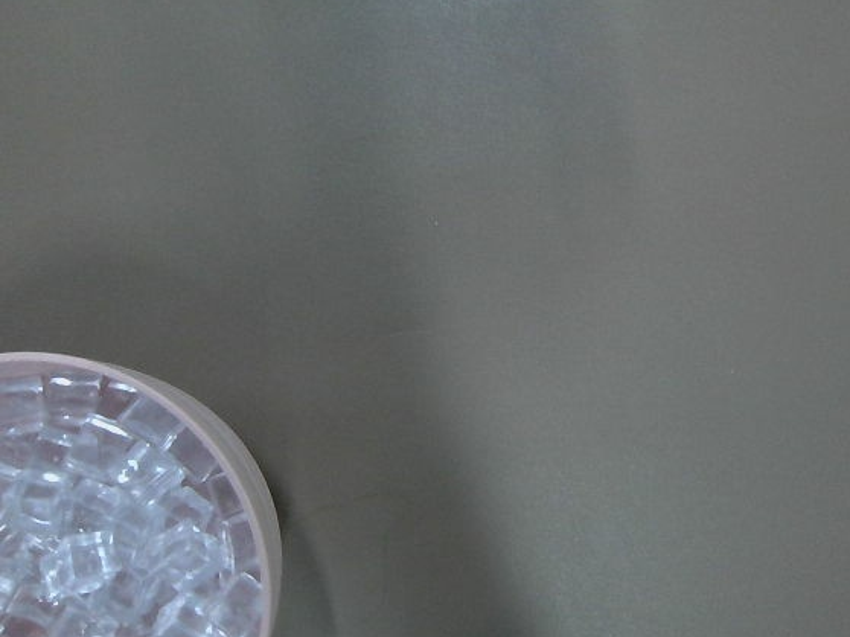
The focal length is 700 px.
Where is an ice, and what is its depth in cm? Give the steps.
Position in the image: (83, 564)
Endpoints: (72, 535), (86, 593)
Apparent span = sqrt((86 - 72)^2 + (593 - 535)^2) = 60 px
Actual span: about 2.8 cm
Depth = focal length * actual span / apparent span = 700 * 2.8 / 60 = 32.7 cm
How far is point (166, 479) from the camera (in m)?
0.326
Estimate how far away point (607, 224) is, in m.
0.372
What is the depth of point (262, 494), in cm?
31.8
